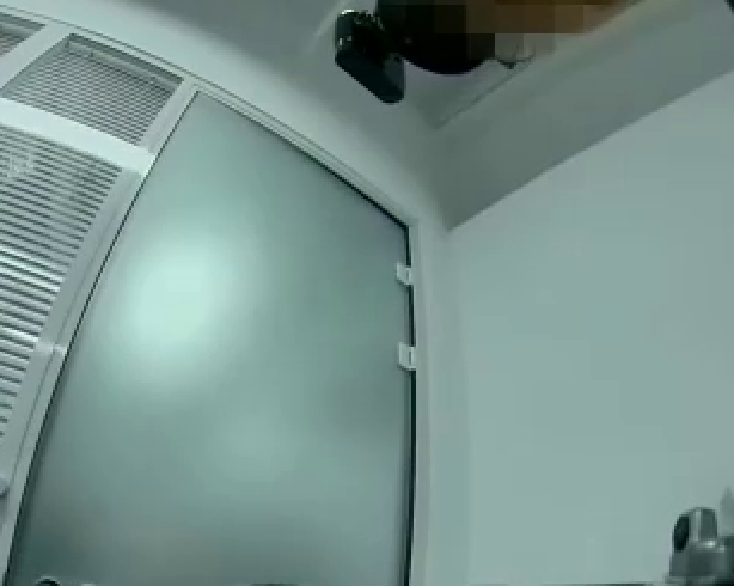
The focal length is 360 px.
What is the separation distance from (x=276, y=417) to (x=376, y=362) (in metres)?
0.360

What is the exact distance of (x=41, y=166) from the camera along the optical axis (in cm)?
55.0

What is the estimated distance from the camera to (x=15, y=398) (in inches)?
13.57

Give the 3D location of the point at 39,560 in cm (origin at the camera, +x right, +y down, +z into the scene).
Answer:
(-43.3, 33.3, 26.0)

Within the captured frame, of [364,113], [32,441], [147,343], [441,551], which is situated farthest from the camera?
[364,113]

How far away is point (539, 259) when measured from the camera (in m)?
1.171

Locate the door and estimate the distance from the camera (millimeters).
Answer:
(233, 403), 605 millimeters

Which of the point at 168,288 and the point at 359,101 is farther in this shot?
the point at 359,101

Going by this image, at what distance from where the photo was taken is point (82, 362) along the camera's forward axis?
0.449 meters

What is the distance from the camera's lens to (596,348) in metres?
0.905

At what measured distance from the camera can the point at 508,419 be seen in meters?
0.966

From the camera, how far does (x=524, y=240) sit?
124.9cm

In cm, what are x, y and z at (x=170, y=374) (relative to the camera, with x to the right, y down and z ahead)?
(-33.3, 12.6, 54.7)

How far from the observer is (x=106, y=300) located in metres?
0.528

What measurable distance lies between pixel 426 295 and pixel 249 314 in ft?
2.155

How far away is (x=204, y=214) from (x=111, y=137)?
0.913 feet

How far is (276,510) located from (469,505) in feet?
1.952
